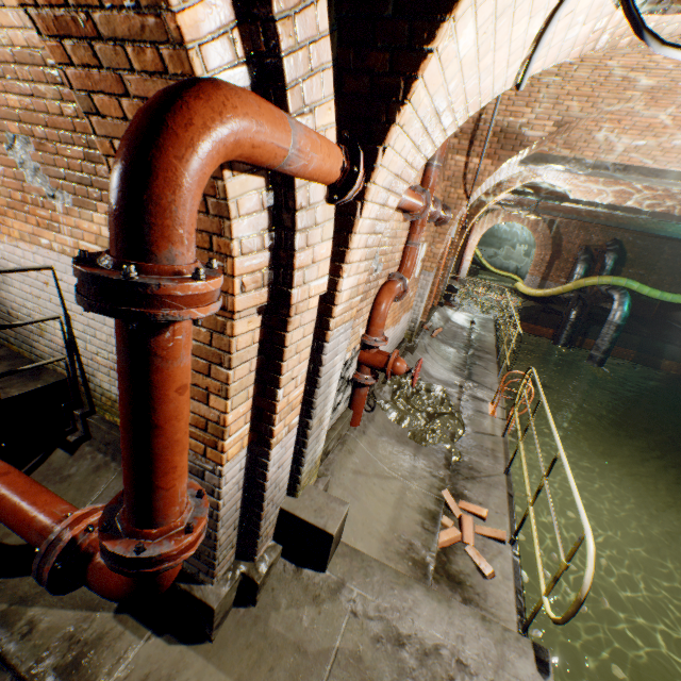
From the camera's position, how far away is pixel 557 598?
8.94m

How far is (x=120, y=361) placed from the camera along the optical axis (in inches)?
40.9

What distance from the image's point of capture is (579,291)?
17.2m

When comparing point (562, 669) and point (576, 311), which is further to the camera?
point (576, 311)

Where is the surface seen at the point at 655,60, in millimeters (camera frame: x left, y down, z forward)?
(-2825, -2511, 3049)

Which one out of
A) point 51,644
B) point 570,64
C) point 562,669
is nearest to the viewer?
point 51,644

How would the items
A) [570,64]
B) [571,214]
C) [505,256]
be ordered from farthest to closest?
[505,256] → [571,214] → [570,64]

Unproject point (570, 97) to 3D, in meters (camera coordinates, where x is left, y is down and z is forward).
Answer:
(-2.69, -2.84, 3.98)

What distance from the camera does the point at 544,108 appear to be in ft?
14.0

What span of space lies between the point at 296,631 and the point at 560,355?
18170mm

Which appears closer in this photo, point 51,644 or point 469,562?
point 51,644

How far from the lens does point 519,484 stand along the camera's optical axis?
1266 centimetres

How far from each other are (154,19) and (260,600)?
11.2 feet

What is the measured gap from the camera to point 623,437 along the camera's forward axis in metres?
16.7

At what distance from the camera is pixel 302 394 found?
8.12ft

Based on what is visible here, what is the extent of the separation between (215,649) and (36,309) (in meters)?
3.60

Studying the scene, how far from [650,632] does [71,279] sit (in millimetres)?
14167

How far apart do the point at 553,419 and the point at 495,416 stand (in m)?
13.9

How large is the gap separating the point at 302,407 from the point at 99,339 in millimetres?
2233

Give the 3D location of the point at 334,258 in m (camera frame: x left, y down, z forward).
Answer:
(0.04, -0.51, 2.09)

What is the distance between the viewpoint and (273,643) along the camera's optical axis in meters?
2.48

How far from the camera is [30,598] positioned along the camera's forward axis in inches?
100

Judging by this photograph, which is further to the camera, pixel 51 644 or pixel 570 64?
pixel 570 64
